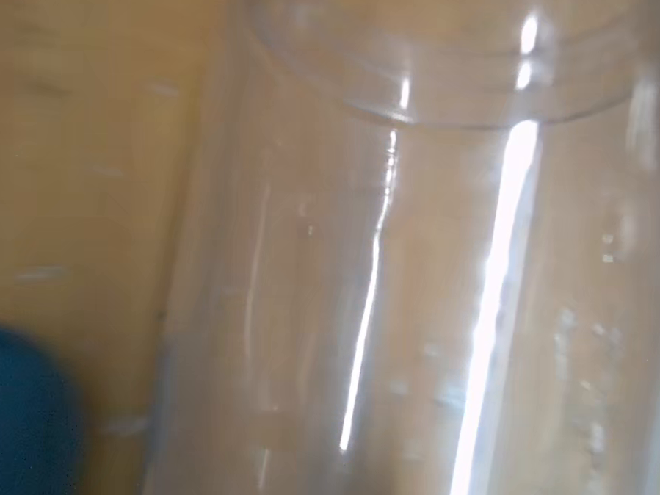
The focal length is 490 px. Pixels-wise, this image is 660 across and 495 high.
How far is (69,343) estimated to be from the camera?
0.164 metres

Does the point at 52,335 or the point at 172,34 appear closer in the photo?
the point at 52,335

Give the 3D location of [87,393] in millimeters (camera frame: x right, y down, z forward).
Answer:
(-79, 45, 159)

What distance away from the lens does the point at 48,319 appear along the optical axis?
167 mm

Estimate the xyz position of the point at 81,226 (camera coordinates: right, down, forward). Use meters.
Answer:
(-0.087, -0.006, 0.174)

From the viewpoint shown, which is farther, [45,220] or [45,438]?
[45,220]

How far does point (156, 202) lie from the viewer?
17.4 cm

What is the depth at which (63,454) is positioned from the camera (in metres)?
0.154

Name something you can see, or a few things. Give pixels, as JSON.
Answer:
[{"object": "clear jar", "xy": [440, 296]}]

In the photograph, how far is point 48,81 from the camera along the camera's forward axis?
190 millimetres

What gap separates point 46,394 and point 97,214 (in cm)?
5.8

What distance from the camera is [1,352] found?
16.3 cm

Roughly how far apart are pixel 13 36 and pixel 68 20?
0.022 metres

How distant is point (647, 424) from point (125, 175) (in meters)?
0.186

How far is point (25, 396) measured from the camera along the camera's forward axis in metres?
0.159

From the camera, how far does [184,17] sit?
0.190 metres

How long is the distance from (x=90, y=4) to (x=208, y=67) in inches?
2.15
